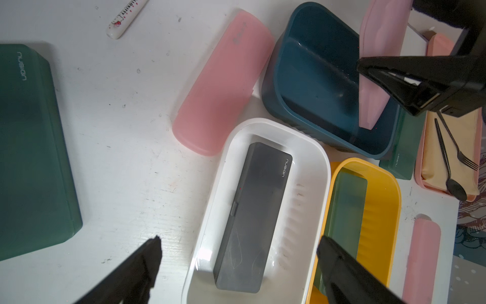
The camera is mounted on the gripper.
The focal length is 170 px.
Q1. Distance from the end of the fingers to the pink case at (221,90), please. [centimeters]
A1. 20.2 cm

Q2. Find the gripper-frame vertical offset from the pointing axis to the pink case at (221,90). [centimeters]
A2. 4.7 cm up

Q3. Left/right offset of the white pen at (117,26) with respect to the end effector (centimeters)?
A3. 15.3 cm to the left

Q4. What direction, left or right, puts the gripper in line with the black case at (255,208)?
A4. Right

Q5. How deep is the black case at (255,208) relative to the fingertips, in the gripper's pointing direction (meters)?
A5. 0.122 m

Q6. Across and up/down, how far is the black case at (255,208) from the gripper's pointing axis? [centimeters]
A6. 2.2 cm to the right; 9.7 cm down

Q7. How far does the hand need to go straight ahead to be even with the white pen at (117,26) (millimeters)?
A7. 192 mm

